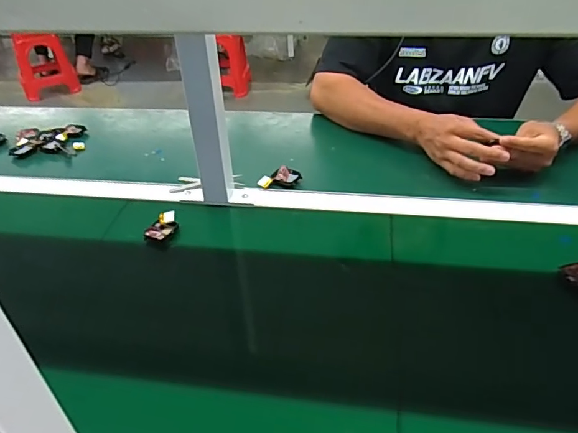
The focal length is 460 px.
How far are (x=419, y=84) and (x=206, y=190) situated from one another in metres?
0.51

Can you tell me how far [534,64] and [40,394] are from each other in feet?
3.15

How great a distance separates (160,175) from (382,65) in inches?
19.11

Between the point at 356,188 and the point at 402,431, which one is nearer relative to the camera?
the point at 402,431

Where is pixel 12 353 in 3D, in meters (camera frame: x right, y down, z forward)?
(-0.163, 0.081, 0.270)

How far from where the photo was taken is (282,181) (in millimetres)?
727

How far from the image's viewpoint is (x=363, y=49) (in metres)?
0.89

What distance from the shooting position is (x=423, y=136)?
2.495ft

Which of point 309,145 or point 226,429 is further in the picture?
point 309,145

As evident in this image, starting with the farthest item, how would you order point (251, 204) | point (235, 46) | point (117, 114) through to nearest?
point (235, 46)
point (117, 114)
point (251, 204)

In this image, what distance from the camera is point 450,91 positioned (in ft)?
3.04

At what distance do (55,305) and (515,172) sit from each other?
0.67 metres

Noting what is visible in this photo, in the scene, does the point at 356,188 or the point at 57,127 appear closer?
the point at 356,188

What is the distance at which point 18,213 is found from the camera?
1.939 ft

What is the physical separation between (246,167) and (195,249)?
16.8cm

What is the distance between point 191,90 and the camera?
0.59 metres

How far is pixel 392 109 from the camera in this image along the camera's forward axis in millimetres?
788

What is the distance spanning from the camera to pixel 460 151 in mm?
688

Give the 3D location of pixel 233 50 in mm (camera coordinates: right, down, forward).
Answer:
(-331, -997, 2733)

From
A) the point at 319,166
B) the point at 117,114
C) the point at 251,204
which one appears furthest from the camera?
the point at 117,114

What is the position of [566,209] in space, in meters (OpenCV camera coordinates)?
(0.408, -0.010, 0.678)

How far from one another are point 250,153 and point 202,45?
258 mm

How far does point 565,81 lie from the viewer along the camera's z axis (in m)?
0.89
